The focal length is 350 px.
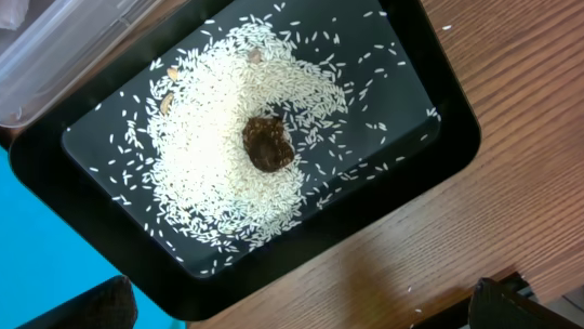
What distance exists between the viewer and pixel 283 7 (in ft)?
0.776

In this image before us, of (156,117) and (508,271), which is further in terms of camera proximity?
(508,271)

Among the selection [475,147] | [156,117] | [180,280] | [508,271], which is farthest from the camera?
[508,271]

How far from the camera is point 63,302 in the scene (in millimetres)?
318

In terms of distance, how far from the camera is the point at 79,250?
0.299m

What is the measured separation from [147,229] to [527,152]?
1.065 ft

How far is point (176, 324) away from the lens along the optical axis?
33.0cm

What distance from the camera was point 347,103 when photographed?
26.2cm

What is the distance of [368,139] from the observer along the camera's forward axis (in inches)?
10.78

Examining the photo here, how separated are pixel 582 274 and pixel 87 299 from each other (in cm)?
43.3

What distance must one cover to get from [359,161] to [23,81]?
24.2cm

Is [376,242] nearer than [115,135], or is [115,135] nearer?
[115,135]

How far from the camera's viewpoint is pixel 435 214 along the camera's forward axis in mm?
305

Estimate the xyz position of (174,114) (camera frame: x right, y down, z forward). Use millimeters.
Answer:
(-86, -37, 259)

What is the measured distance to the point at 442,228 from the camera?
12.27 inches

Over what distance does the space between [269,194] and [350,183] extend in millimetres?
67

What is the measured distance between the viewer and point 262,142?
9.83 inches

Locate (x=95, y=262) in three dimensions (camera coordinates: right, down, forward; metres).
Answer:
(-0.169, 0.085, 0.305)

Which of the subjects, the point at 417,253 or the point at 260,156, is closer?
the point at 260,156

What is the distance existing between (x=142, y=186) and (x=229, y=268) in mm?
103

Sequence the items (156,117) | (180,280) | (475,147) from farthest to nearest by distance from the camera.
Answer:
(180,280) > (156,117) > (475,147)

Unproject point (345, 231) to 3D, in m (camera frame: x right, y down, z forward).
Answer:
(0.042, 0.052, 0.271)

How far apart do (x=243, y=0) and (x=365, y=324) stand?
0.312 metres
